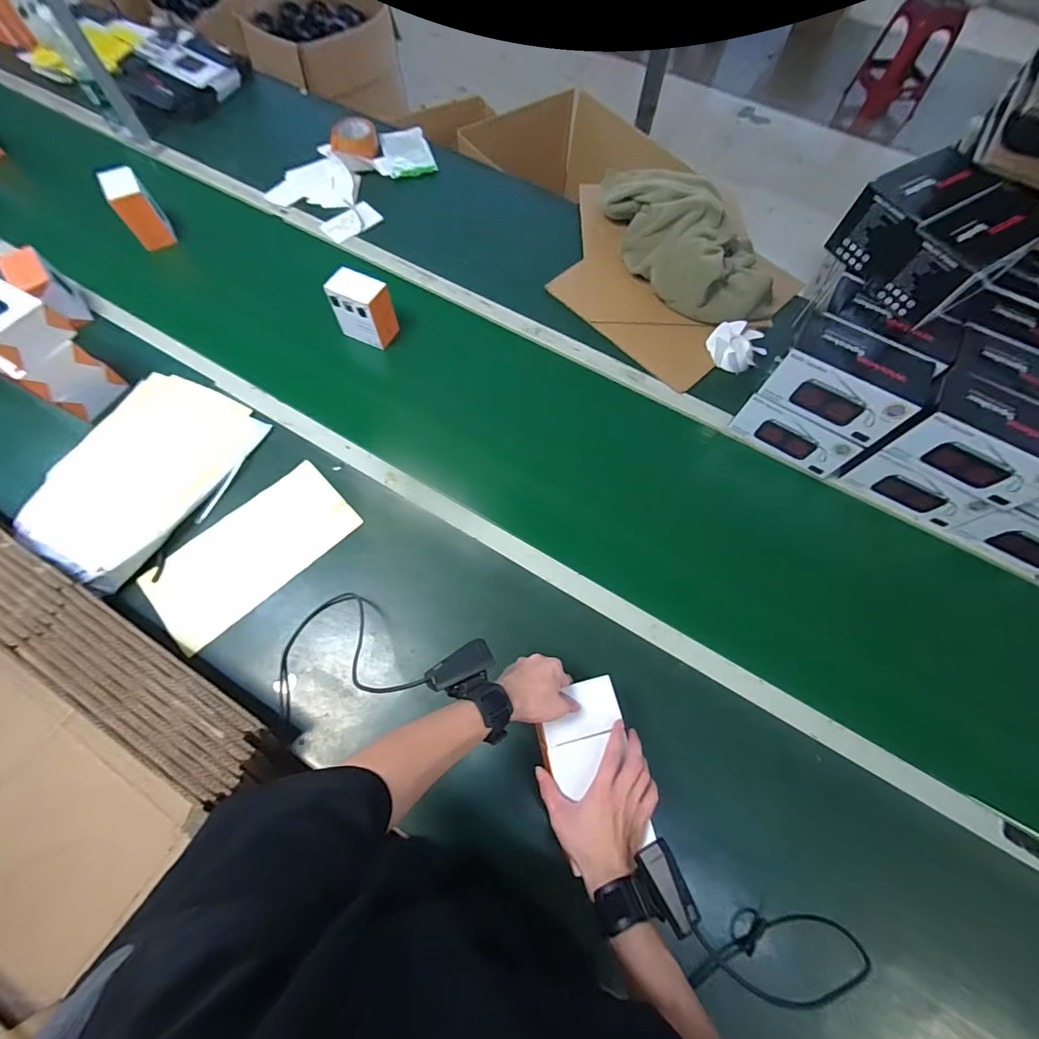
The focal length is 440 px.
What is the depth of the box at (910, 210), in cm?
69.8
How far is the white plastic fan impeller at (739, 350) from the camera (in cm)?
88.8
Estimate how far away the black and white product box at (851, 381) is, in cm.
70.7
